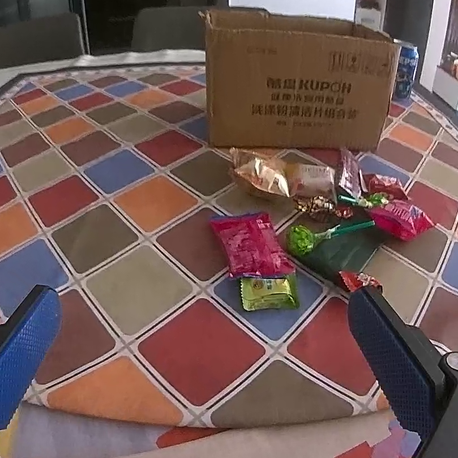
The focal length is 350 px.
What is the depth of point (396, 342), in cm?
7.3
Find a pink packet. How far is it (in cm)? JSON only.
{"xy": [250, 245], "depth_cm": 28.2}
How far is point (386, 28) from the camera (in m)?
3.004
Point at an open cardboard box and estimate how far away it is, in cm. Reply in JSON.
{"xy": [299, 81], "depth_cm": 37.1}
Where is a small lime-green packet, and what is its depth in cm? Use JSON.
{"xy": [268, 293], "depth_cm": 24.5}
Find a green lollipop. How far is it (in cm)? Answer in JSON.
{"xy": [301, 238], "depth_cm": 27.9}
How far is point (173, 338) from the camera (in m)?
0.231
